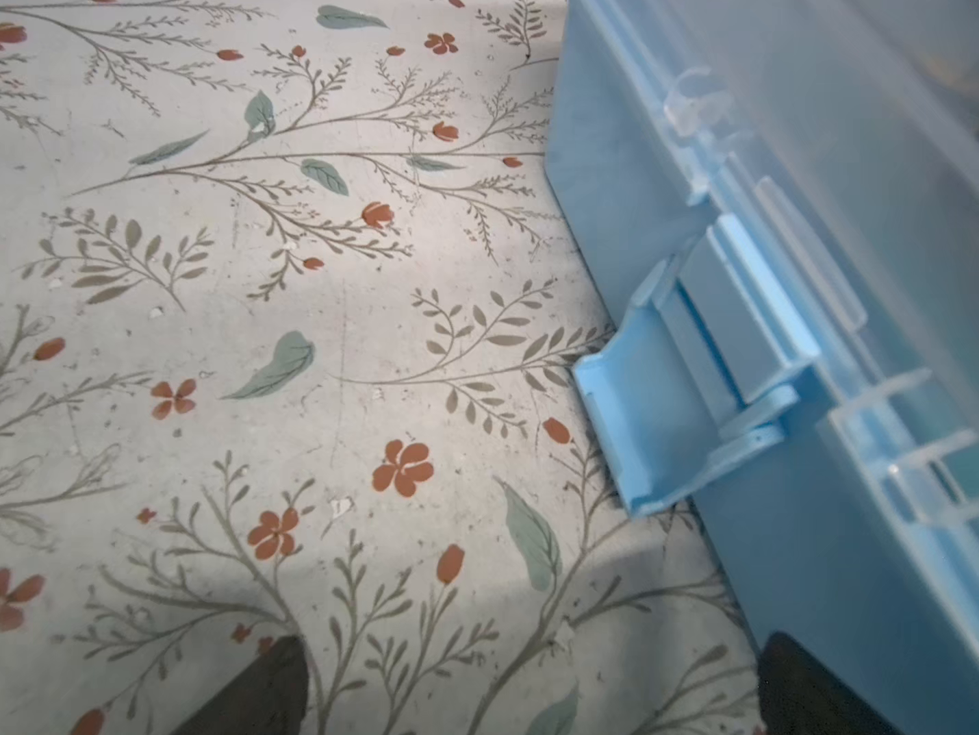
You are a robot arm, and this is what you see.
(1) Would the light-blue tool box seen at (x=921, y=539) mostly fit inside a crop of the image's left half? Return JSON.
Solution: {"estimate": "no"}
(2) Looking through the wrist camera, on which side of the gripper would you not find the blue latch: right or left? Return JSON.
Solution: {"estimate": "left"}
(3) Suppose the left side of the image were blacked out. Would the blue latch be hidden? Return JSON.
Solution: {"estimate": "no"}
